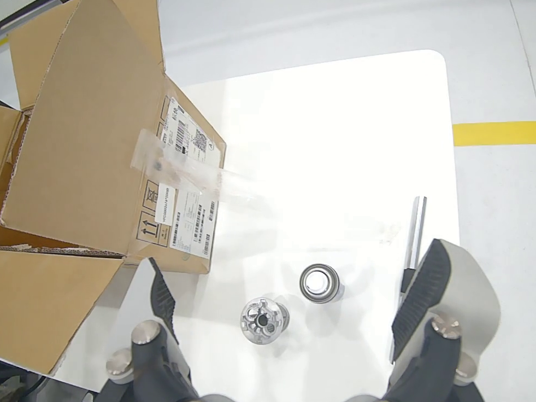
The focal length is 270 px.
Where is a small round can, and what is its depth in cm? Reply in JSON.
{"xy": [319, 283], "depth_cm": 27.4}
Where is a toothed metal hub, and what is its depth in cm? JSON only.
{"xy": [262, 321], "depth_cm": 33.1}
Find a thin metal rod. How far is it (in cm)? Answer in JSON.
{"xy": [415, 233], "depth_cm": 36.0}
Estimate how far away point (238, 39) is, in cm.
138.4
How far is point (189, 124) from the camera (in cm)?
36.4
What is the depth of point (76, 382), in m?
0.452
